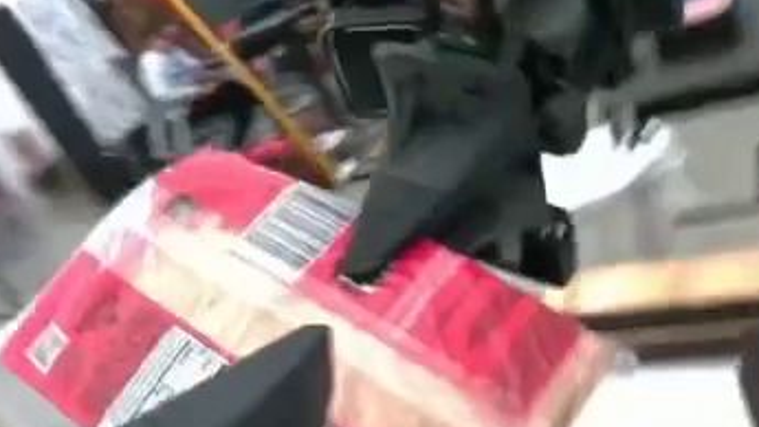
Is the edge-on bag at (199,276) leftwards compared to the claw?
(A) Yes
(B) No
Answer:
A
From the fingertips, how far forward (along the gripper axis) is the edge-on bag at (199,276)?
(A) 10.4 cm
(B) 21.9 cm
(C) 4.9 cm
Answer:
A
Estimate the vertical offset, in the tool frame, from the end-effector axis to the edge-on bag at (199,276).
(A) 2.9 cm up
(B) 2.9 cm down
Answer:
B
